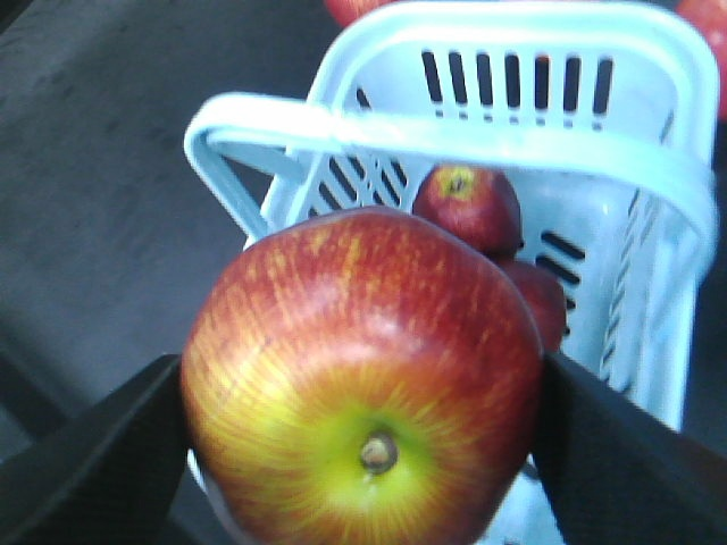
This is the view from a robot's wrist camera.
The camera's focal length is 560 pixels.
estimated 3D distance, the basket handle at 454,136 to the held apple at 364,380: 9.8cm
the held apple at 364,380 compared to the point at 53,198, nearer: the held apple at 364,380
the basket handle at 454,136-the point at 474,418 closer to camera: the point at 474,418
